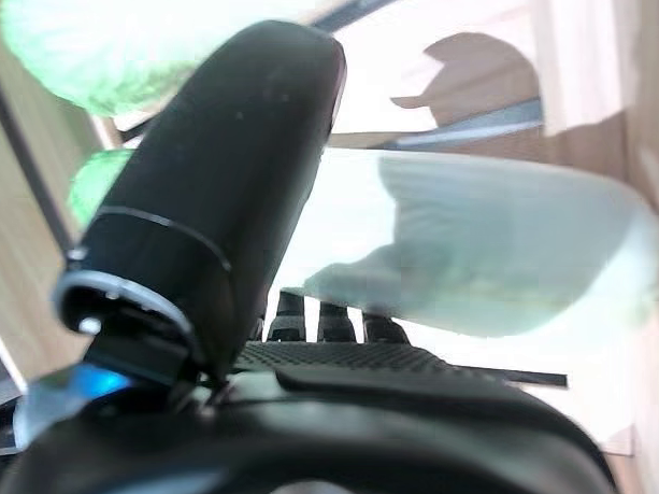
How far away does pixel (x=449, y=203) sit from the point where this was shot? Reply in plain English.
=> Roughly 0.106 metres.
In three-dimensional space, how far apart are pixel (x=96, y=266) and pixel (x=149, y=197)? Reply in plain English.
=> About 0.014 metres apart.
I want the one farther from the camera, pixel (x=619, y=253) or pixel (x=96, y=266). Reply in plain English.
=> The farther one is pixel (x=619, y=253).
